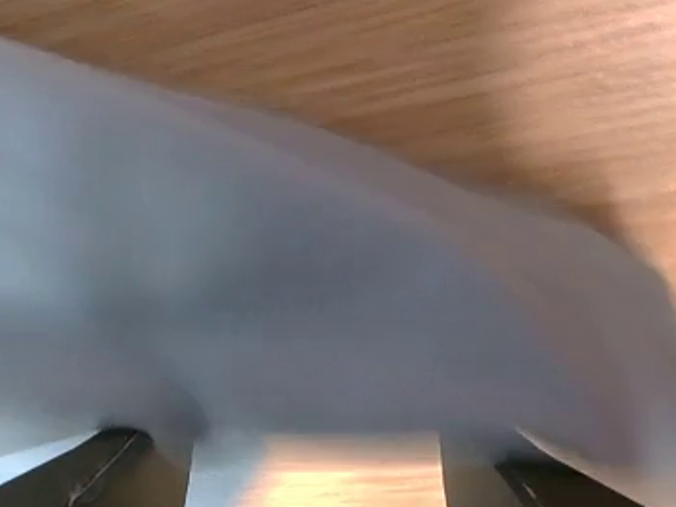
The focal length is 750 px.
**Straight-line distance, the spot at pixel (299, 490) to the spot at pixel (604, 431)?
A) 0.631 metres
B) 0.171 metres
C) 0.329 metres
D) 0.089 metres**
D

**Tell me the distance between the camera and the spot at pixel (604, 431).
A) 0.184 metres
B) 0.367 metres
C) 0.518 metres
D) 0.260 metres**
A

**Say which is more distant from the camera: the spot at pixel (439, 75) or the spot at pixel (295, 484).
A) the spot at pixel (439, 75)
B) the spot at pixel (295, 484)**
B

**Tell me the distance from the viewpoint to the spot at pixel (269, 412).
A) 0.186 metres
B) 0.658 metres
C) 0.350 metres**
A

